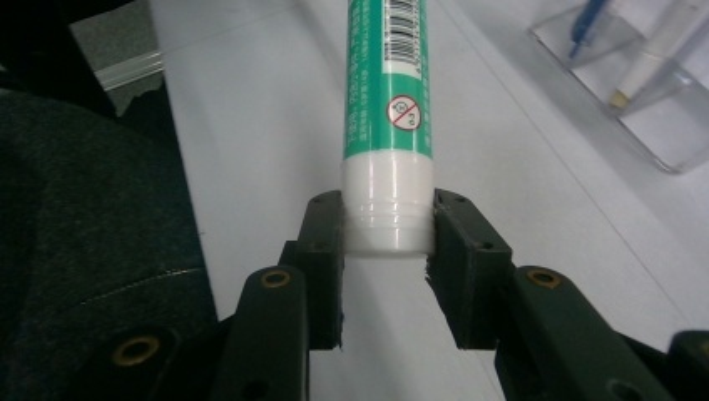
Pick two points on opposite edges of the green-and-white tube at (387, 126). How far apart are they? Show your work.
True size ≈ 2.3 cm
Endpoints: (345, 126), (428, 126)
Size in the image = 428 − 345 = 83 px
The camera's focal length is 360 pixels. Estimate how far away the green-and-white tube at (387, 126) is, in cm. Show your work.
Distance = focal length × true size ÷ size in the image = 360 × 2.3 ÷ 83 = 10.0 cm
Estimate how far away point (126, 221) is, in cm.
19.7
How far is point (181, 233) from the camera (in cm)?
20.0
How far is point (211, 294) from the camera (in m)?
0.19
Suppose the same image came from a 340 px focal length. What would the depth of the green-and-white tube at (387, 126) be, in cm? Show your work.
Distance = focal length × true size ÷ size in the image = 340 × 2.3 ÷ 83 = 9.4 cm
